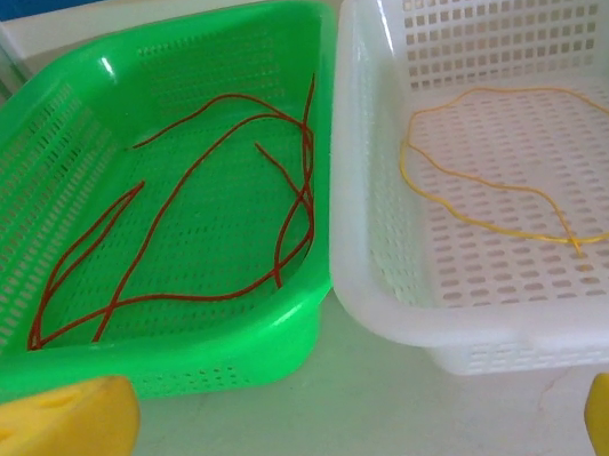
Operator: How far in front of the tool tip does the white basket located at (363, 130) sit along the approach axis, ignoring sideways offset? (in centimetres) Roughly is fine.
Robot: 17
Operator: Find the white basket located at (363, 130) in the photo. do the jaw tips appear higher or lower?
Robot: lower
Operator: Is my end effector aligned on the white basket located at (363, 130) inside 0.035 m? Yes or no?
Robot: yes
